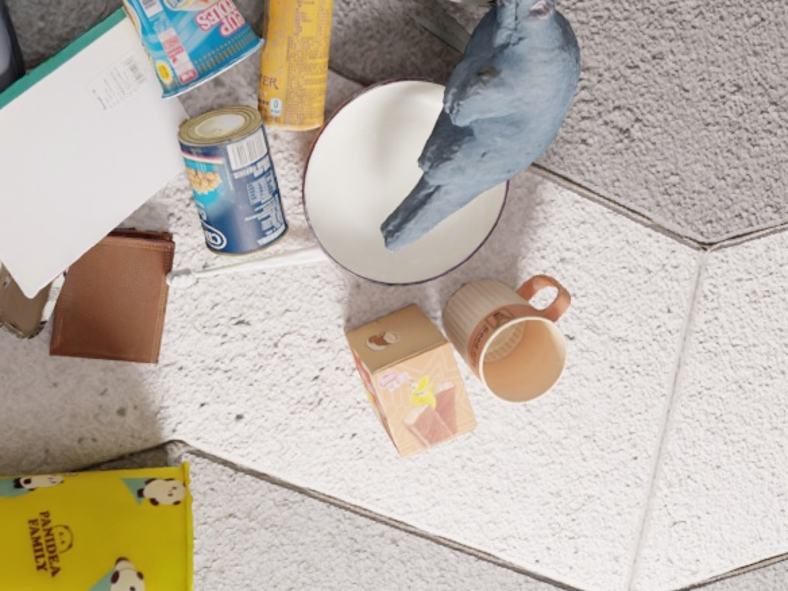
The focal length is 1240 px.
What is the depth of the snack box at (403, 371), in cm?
113.8
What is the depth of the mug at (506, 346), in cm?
113.4
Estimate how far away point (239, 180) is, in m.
1.020
